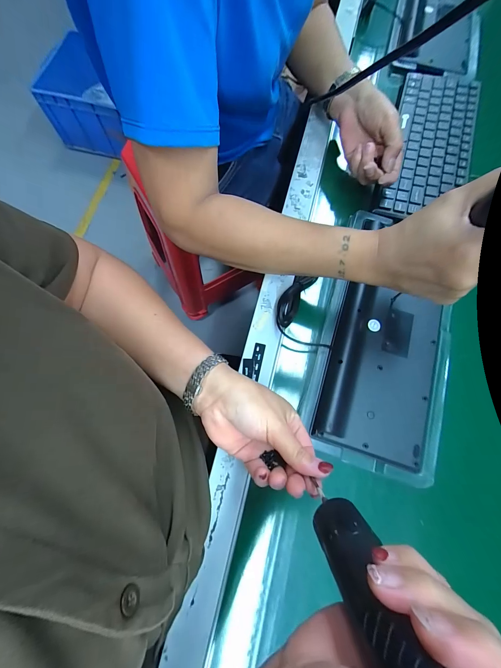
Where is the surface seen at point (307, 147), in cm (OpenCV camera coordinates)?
(9.0, -29.3, 42.9)

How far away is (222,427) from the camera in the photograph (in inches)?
10.10

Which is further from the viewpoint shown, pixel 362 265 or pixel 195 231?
pixel 195 231

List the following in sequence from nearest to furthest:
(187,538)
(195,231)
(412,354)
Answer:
(187,538) < (195,231) < (412,354)

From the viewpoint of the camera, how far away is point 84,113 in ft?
3.986

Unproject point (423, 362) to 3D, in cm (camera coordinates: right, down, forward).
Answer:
(20.9, 3.4, 33.0)

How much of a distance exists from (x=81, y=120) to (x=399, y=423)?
1.722 meters

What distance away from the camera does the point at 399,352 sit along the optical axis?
334 mm

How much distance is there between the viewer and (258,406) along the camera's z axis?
24.3 centimetres

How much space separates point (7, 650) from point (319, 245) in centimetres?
31.2

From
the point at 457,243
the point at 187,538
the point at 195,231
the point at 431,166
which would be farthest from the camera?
the point at 431,166

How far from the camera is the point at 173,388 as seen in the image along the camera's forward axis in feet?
0.902

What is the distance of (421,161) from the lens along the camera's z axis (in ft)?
1.342

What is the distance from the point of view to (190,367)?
10.59 inches

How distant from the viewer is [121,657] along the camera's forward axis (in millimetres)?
147

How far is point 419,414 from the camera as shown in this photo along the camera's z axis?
312mm

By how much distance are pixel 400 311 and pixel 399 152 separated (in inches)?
8.10

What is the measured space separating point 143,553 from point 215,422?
0.351 ft

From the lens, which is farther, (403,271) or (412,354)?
(412,354)

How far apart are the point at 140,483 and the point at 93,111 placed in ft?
5.230

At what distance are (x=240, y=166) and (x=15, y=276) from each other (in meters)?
0.462

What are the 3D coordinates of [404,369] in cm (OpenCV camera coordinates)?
(18.4, 4.2, 32.6)

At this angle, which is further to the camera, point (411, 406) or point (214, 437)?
point (411, 406)
